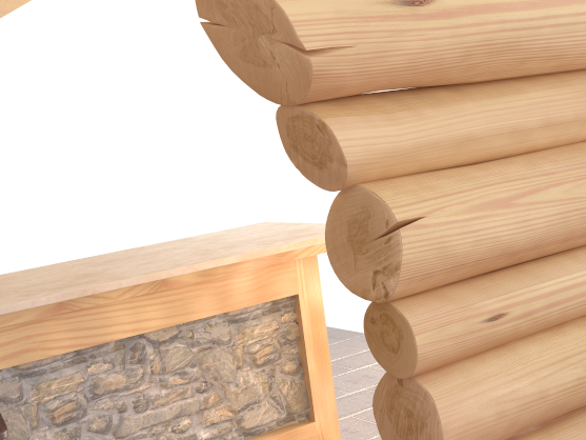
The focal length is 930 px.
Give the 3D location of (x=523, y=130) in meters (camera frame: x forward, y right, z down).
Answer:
(3.90, 0.95, -0.37)

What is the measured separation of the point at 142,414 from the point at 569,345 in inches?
83.9

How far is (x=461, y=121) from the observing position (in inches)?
145

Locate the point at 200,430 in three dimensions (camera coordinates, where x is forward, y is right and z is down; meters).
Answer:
(4.96, -0.49, 1.12)

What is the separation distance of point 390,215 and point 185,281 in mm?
1669

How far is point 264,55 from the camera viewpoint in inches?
129

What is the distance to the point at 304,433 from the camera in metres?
5.24

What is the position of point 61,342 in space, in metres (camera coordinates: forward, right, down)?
(4.43, -1.11, 0.59)

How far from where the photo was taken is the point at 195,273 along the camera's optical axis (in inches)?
188

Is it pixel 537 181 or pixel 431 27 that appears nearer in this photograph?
pixel 431 27

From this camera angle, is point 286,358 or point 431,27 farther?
point 286,358

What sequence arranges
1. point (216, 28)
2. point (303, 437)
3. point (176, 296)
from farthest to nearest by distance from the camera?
point (303, 437), point (176, 296), point (216, 28)

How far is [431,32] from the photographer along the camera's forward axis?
3.43m

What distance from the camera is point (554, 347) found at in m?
3.92

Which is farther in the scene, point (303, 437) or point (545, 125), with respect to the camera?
point (303, 437)

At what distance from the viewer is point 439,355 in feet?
11.6

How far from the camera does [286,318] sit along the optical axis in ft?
17.1

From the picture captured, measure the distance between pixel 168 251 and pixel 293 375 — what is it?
39.6 inches

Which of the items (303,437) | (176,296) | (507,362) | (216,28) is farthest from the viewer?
(303,437)

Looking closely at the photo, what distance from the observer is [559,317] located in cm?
394

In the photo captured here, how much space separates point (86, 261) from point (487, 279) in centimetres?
255

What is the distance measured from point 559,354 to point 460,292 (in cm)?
58

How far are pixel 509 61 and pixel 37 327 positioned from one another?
244cm
